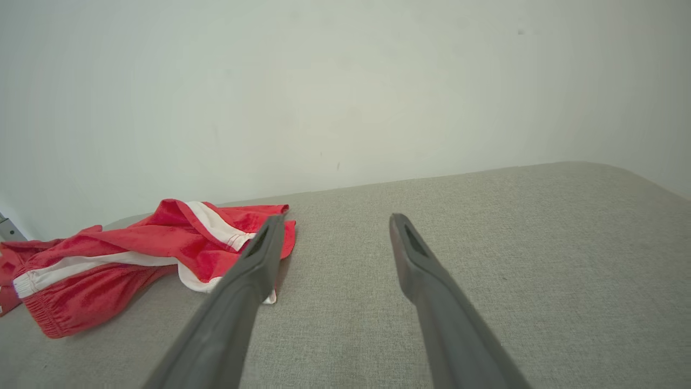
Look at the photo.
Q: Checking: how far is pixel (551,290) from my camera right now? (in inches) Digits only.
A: 8.3
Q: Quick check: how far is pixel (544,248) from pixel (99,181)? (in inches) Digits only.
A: 38.0
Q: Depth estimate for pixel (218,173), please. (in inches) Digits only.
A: 25.2
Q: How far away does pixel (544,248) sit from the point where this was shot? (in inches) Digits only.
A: 9.9
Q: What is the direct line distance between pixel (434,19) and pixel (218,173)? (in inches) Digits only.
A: 22.0
